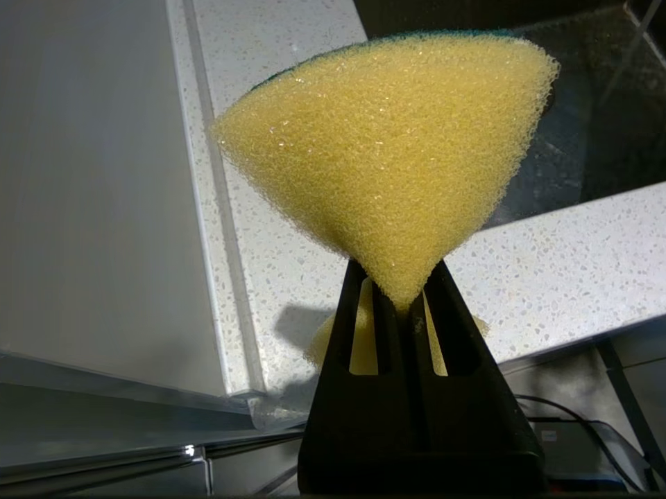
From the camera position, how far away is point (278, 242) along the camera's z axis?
13.64 inches

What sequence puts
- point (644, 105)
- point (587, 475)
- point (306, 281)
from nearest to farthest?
point (306, 281), point (644, 105), point (587, 475)

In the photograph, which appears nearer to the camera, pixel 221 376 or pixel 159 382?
pixel 159 382

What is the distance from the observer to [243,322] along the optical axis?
0.30 m

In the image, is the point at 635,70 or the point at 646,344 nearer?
the point at 635,70

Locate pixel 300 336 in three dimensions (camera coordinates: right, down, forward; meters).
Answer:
(-0.022, 0.061, 0.318)

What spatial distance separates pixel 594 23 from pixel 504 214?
0.42 meters

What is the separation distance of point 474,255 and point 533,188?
0.31 metres

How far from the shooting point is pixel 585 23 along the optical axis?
0.72m

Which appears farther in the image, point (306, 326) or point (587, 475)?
point (587, 475)

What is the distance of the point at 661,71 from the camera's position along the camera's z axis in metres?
0.66

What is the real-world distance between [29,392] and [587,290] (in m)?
0.34

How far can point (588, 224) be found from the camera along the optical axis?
344 millimetres

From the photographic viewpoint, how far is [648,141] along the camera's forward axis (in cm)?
61.3

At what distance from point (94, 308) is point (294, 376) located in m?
0.17

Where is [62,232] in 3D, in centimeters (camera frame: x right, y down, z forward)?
(-8.9, -0.6, 15.3)

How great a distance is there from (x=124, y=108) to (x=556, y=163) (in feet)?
1.83

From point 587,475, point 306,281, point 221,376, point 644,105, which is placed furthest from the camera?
point 587,475

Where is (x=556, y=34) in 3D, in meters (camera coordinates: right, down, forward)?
(0.366, -0.352, 0.717)

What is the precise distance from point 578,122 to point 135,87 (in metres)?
0.61

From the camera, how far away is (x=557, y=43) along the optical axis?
709 millimetres

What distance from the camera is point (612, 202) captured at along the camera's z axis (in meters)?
0.35

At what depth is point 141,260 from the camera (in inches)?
8.09
